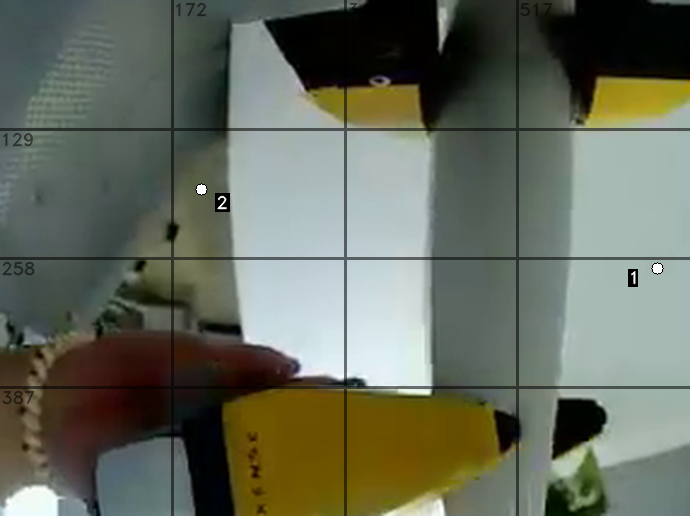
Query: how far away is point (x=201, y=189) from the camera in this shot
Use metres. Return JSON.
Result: {"estimate_m": 1.724}
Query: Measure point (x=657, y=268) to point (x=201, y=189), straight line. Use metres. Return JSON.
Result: {"estimate_m": 1.556}
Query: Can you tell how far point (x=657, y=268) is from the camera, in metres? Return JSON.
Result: {"estimate_m": 0.403}
